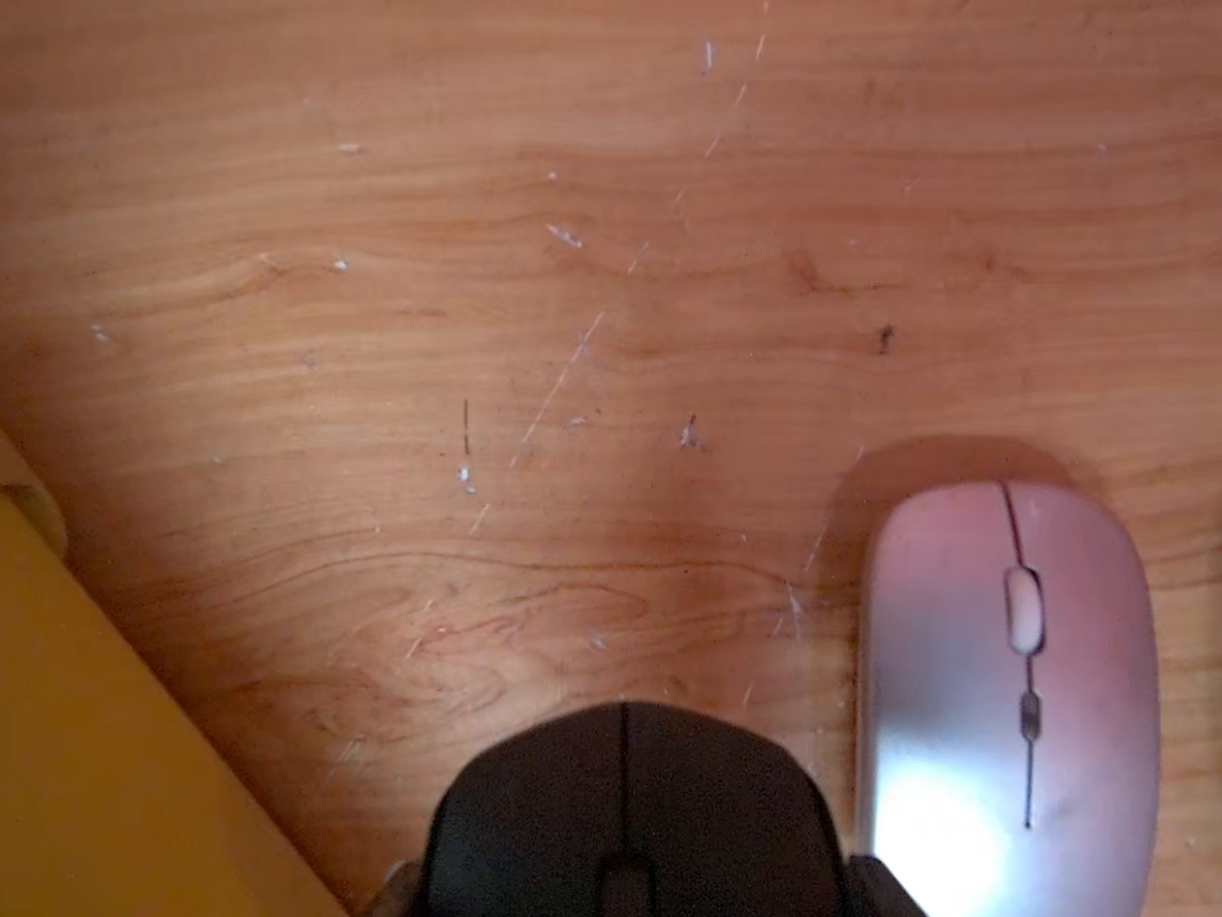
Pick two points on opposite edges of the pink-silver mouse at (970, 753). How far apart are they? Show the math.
Physical size: about 5.8 cm
Edges: (859, 753), (1158, 753)
Size in pixels = 1158 - 859 = 299 px
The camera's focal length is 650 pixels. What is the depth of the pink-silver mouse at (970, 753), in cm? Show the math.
Depth = focal length * physical size / size in pixels = 650 * 5.8 / 299 = 12.6 cm
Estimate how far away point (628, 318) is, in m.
0.145
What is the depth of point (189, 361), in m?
0.149
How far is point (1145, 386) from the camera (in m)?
0.142
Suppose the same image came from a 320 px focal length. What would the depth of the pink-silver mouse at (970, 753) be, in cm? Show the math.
Depth = focal length * physical size / size in pixels = 320 * 5.8 / 299 = 6.2 cm
